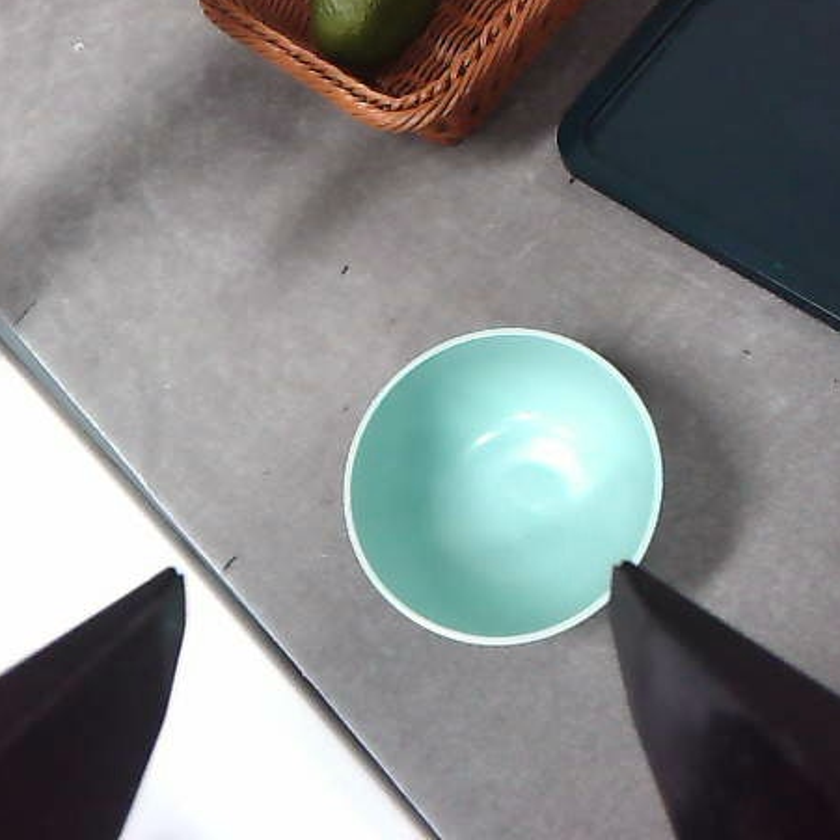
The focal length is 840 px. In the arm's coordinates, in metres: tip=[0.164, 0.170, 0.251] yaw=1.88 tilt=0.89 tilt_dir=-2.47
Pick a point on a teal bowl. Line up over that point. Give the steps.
Teal bowl: pixel (501, 488)
Where the gripper would land: (633, 714)
Gap right in the image ≈ -0.044 m
Gap up in the image ≈ 0.091 m
Image right, in the arm's axes = (cos(yaw), sin(yaw)) = (cos(1.88), sin(1.88)) = (-0.304, 0.953)
Image up, in the arm's axes = (-sin(yaw), cos(yaw)) = (-0.953, -0.304)
Move = gap right × image right + gap up × image up = -0.044 × (-0.304, 0.953) + 0.091 × (-0.953, -0.304) = (-0.073, -0.070) m
Goal = tip + move = (0.164, 0.170) + (-0.073, -0.070) = (0.091, 0.100) m
Length of the move = √((-0.073)² + (-0.070)²) = 0.101 m
Lined up before the move (within 0.02 m)? 0.101 ≥ 0.02, so no
